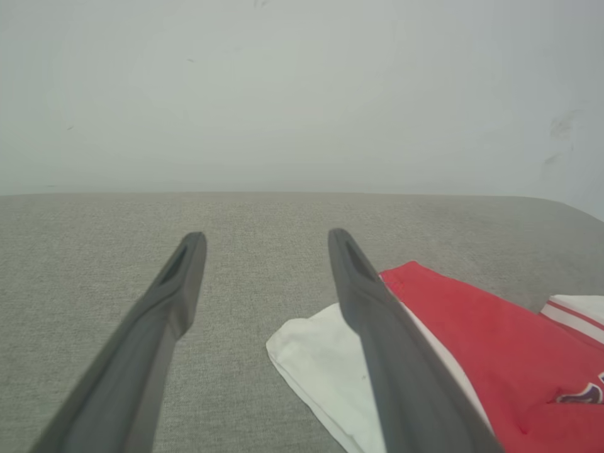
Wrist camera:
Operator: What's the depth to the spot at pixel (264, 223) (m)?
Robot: 0.376 metres
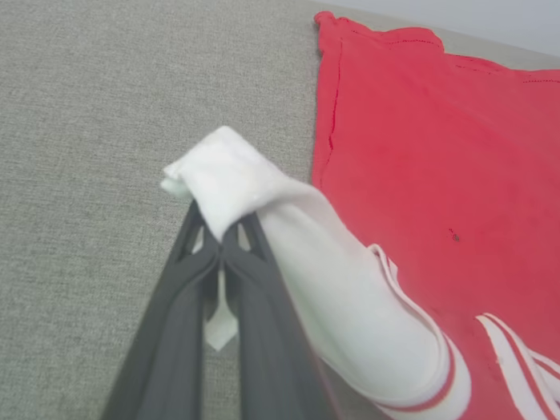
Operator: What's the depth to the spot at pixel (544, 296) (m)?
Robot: 0.241 metres
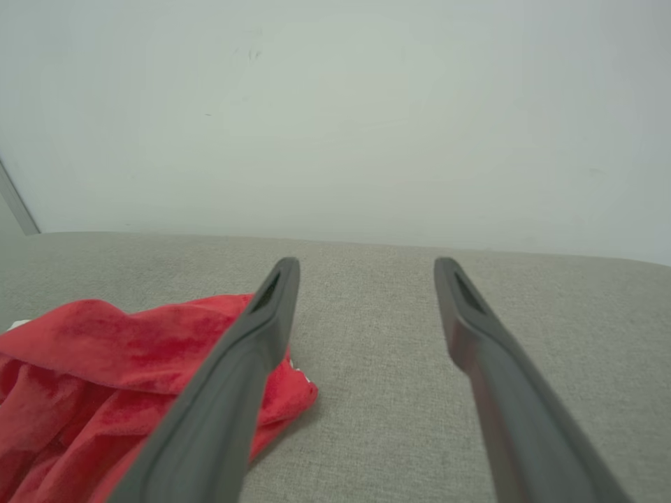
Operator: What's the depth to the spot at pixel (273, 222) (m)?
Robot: 0.690 metres
